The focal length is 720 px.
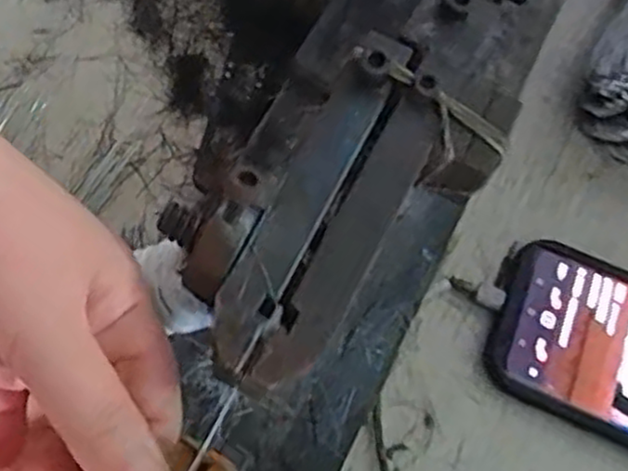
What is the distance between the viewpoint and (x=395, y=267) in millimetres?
325

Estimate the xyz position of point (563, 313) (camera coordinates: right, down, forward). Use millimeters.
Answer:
(115, 36, 371)

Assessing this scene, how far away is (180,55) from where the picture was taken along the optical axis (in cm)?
39.0

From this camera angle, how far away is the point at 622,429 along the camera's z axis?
356mm

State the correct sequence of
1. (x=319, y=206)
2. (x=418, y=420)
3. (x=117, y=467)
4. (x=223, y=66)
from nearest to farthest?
(x=117, y=467), (x=319, y=206), (x=418, y=420), (x=223, y=66)

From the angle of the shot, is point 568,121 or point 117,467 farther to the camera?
point 568,121

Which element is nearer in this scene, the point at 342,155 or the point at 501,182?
the point at 342,155

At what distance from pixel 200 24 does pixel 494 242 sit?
0.20 metres

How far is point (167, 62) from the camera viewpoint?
0.39 metres

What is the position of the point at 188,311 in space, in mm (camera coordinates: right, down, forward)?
(-39, 23, 216)

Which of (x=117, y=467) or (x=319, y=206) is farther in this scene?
(x=319, y=206)

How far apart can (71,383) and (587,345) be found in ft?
0.88

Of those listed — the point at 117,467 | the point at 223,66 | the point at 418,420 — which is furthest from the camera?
the point at 223,66

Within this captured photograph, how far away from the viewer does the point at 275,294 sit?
0.648ft

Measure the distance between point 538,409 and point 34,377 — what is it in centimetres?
25.9

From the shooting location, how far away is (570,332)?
369 millimetres

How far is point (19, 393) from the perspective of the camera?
22.0 cm

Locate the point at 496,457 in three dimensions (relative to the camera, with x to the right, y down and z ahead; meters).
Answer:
(0.080, 0.100, 0.351)

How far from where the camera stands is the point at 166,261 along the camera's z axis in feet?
0.70

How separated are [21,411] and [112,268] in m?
0.07

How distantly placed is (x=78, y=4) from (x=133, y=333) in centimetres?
26.3

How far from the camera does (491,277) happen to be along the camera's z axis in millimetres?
377

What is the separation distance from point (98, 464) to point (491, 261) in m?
0.25
